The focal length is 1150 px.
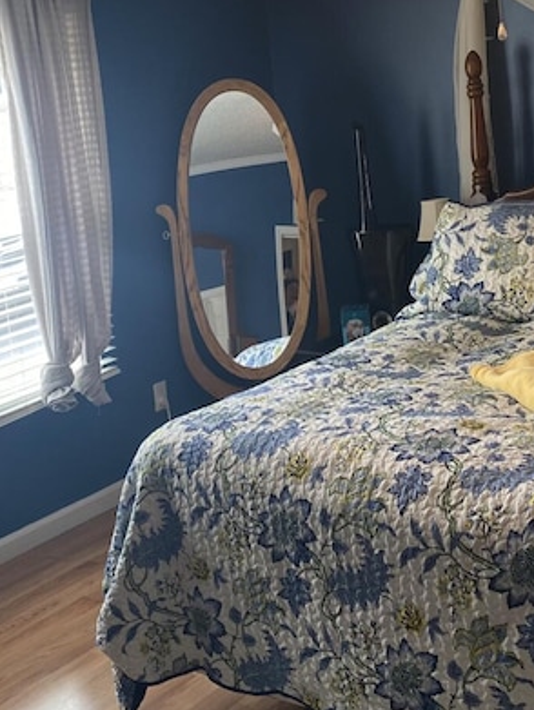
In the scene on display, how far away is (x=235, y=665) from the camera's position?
294 cm

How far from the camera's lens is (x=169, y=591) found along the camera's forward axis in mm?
2995

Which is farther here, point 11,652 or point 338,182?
point 338,182

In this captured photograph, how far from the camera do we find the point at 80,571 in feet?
13.5

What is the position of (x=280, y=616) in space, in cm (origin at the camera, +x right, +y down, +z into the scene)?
(3, 62, 282)

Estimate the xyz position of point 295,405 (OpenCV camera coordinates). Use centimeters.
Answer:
(7, 13, 308)

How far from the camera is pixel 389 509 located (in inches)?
103

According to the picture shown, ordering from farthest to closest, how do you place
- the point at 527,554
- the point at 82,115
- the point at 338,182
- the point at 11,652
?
1. the point at 338,182
2. the point at 82,115
3. the point at 11,652
4. the point at 527,554

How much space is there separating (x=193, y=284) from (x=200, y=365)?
0.35 metres

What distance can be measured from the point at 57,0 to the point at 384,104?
1570 mm

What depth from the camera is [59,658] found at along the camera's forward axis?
352cm

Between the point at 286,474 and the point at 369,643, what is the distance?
0.42m

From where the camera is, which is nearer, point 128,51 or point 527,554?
point 527,554

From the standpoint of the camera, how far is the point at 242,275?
193 inches

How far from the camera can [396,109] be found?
4946mm

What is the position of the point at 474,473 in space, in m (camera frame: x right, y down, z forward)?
(0.46, 0.26, 2.58)

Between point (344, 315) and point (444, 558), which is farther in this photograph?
point (344, 315)

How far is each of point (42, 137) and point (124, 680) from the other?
1994 mm

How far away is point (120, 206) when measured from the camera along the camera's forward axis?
4.63m

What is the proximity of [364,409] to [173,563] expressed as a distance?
0.62 meters

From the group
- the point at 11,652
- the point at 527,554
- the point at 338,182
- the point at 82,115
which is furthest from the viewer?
the point at 338,182

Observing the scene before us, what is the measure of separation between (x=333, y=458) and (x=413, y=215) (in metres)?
2.51

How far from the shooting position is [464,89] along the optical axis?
4550 mm
